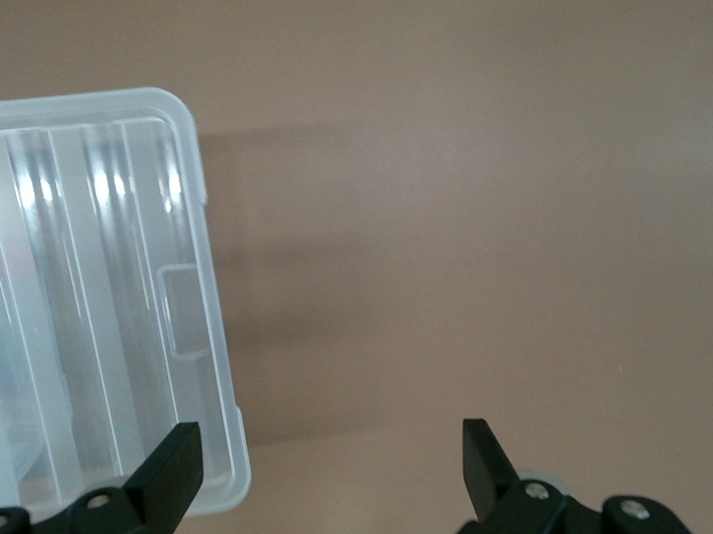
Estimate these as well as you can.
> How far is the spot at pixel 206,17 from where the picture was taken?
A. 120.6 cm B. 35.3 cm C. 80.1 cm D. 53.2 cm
D
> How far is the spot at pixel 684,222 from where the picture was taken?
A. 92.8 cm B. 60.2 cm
B
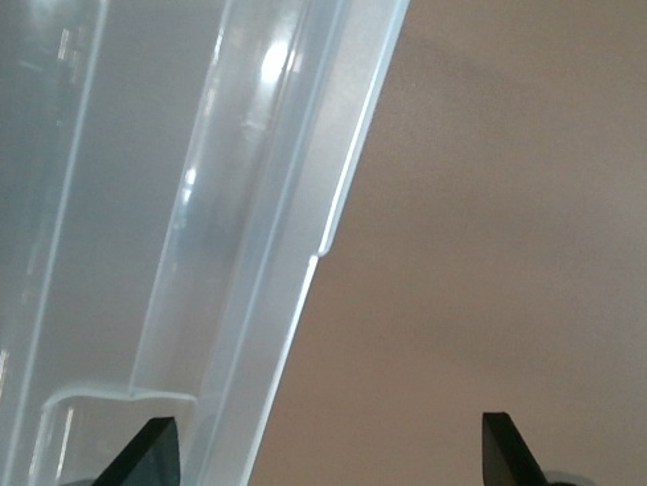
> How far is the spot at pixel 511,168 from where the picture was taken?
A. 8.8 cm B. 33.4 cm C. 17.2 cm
B
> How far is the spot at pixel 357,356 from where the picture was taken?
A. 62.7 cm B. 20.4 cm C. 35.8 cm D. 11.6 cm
C
